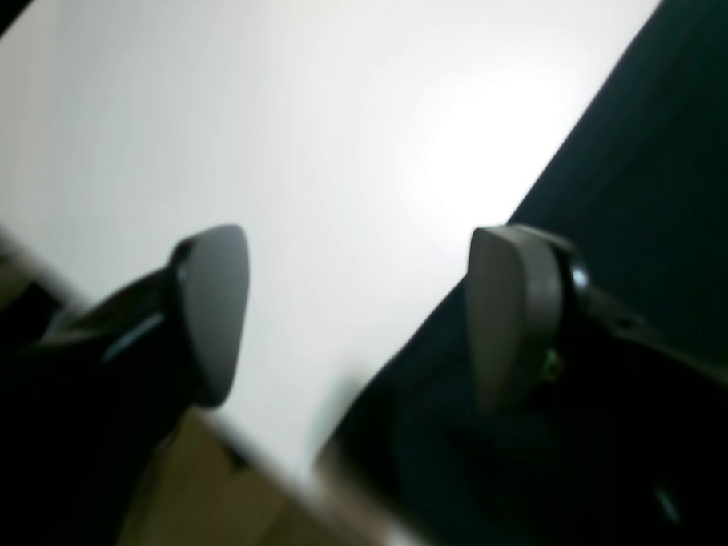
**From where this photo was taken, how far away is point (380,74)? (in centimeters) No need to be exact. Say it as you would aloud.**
twenty-two centimetres

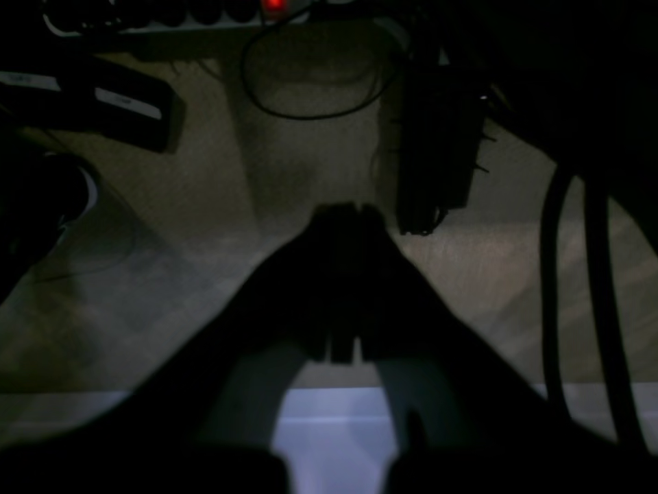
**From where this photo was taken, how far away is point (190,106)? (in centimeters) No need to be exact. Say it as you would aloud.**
sixty-four centimetres

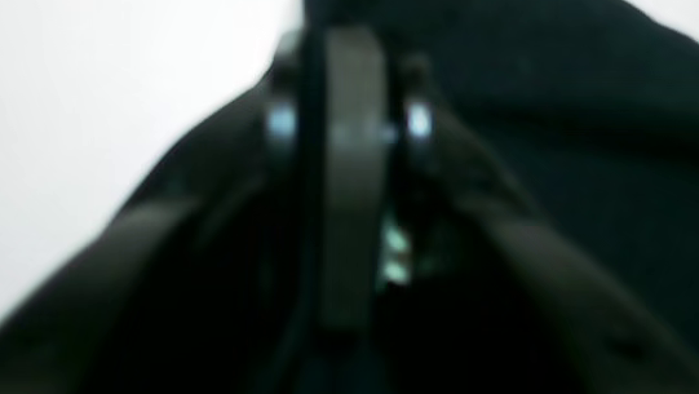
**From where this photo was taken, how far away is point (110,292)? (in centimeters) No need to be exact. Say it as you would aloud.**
seven centimetres

